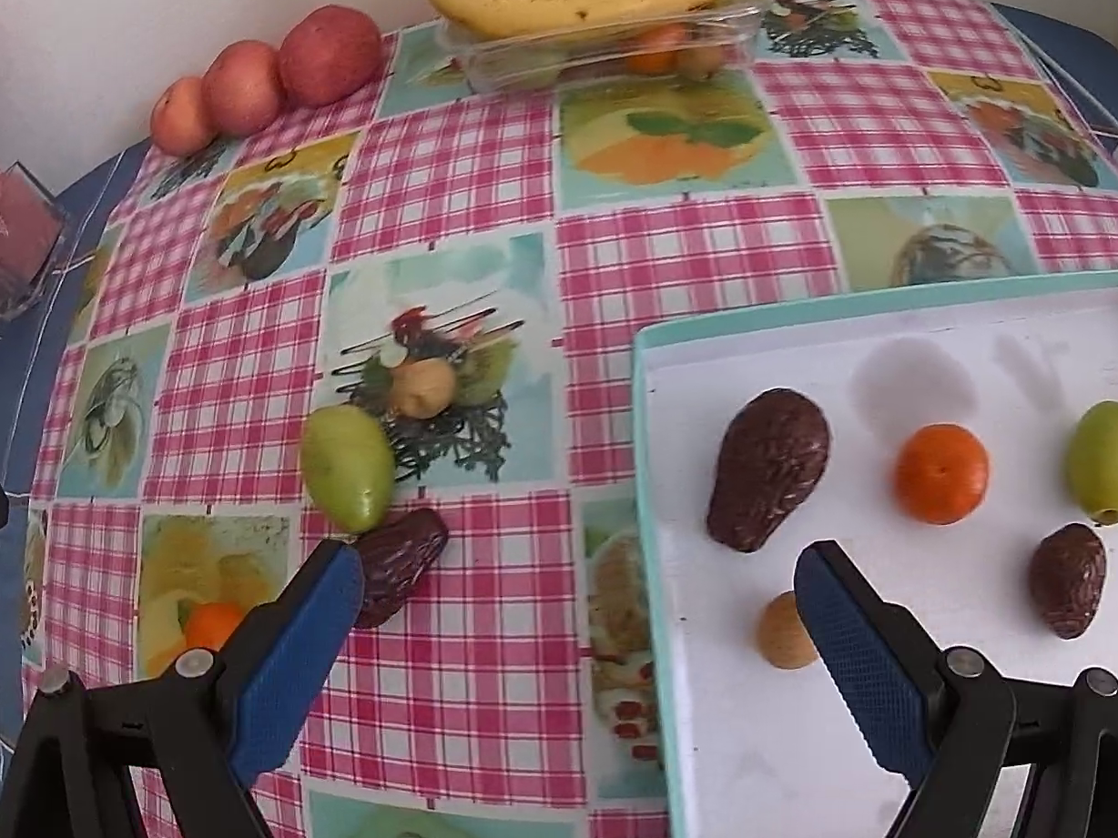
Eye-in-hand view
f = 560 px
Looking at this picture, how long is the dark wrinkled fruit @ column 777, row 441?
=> 55 millimeters
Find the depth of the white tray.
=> 148 millimeters
